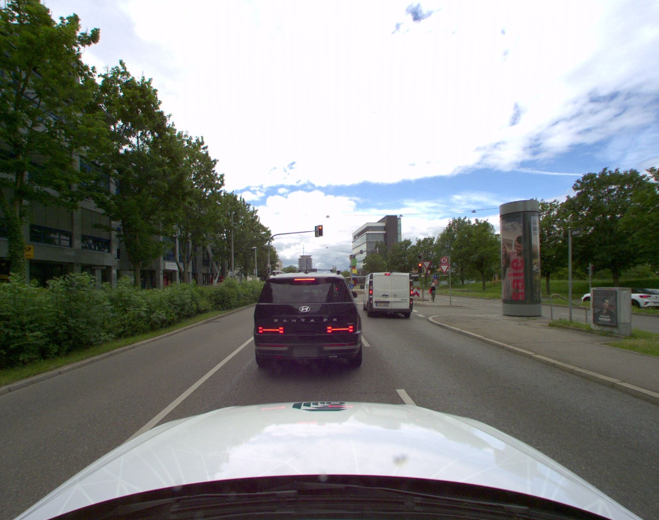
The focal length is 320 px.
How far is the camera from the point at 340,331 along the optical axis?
16.4 ft

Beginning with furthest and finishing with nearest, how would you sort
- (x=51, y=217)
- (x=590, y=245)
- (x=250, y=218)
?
1. (x=250, y=218)
2. (x=590, y=245)
3. (x=51, y=217)

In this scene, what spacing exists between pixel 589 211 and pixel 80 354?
1888 inches

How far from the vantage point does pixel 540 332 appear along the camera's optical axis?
8.80m

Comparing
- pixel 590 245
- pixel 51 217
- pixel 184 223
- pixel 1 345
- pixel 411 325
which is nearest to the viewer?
pixel 1 345

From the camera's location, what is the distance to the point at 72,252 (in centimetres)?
1952

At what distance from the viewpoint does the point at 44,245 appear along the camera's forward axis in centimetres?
1749

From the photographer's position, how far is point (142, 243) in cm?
2039

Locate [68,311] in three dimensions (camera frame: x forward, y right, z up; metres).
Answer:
(7.07, -6.06, -1.18)

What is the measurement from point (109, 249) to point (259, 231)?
2668 cm

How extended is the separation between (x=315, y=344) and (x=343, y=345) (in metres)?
0.44

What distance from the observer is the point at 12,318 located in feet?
19.1

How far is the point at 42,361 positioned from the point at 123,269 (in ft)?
89.2

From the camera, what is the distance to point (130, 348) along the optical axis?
26.1 feet

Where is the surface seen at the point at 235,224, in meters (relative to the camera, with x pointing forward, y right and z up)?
(42.94, -12.80, 4.63)

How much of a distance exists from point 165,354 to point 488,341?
7677 millimetres

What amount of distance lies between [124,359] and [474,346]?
790 cm

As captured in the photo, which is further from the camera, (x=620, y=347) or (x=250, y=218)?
(x=250, y=218)

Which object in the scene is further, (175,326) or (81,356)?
(175,326)

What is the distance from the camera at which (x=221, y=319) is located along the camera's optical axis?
48.0 feet

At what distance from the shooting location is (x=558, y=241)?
3503 centimetres

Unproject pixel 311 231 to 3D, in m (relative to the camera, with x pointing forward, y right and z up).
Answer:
(28.53, -1.70, 2.41)

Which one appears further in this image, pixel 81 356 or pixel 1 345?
pixel 81 356
